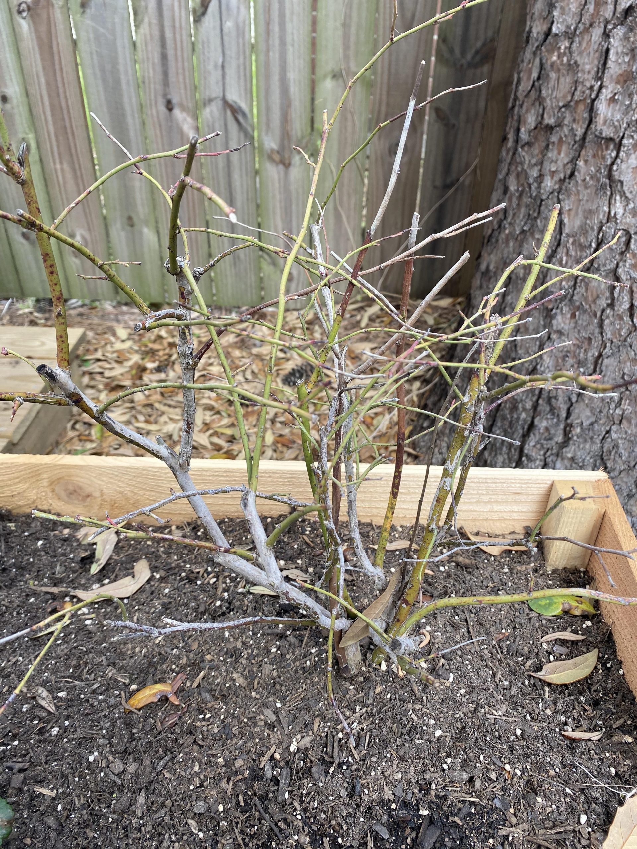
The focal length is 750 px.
viewer distance to the yellowing leaf at [370, 614]: 804 millimetres.
the light wood plank at [572, 525] distance from lens: 946 millimetres.
depth of the green leaf on stem at [561, 605]: 904 millimetres.
